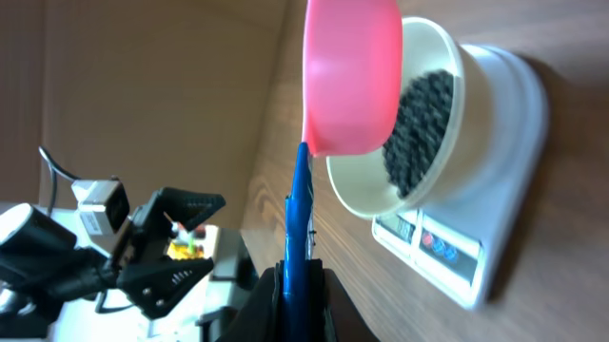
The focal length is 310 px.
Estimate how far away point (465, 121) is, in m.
0.195
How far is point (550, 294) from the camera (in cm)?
21.6
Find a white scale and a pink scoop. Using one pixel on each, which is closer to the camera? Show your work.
White scale: pixel (447, 237), depth ~ 27.6 cm
Pink scoop: pixel (352, 58), depth ~ 10.3 cm
Depths: 10.3 < 27.6
Closer to the camera: pink scoop
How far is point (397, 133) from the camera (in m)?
0.300
